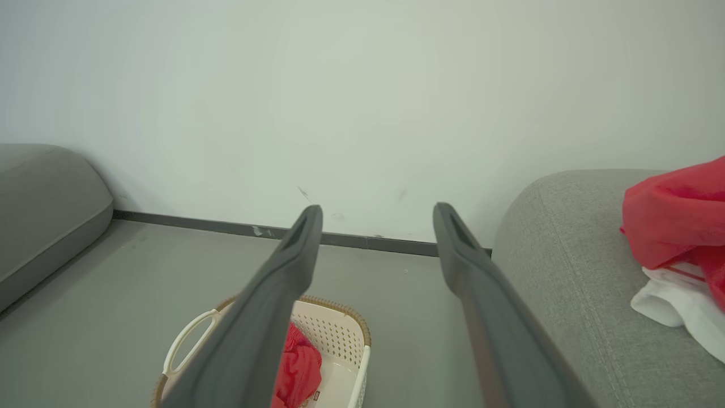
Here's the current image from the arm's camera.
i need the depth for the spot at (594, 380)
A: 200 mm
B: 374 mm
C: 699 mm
A

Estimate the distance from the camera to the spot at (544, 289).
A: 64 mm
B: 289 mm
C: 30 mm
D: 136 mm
B

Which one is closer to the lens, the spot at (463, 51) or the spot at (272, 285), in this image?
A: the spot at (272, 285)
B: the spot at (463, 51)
A

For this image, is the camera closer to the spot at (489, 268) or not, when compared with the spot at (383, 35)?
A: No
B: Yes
B

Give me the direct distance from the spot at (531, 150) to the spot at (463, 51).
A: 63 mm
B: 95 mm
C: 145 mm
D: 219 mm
D

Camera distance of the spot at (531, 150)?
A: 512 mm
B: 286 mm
A

